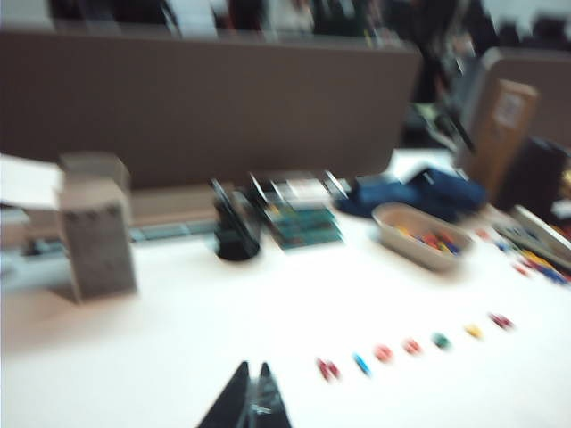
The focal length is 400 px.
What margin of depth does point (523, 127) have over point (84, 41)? 217 millimeters
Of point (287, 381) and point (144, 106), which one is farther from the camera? point (144, 106)
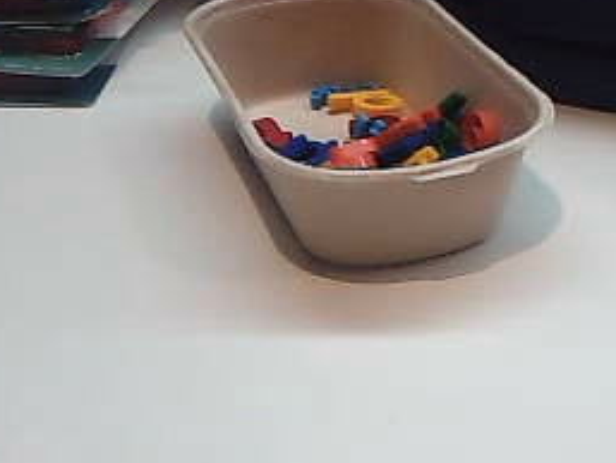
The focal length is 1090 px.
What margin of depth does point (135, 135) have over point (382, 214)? 133 millimeters
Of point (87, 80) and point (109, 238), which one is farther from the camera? point (87, 80)
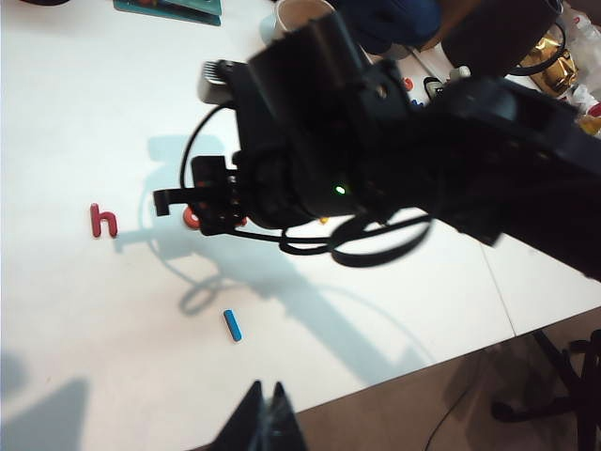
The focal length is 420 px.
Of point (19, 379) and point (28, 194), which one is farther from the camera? point (28, 194)
